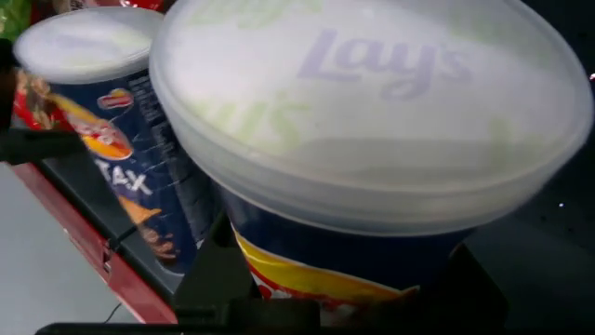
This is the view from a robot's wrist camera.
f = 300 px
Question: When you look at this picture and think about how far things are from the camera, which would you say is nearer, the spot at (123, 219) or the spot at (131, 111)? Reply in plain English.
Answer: The nearer one is the spot at (131, 111).

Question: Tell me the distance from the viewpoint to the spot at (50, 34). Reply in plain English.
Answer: Depth: 0.140m.

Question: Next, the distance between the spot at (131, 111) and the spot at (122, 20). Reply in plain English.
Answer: My estimate is 0.047m.

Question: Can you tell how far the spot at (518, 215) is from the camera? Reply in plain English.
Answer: About 0.336m from the camera.

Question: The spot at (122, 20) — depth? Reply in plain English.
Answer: That's 0.147m.

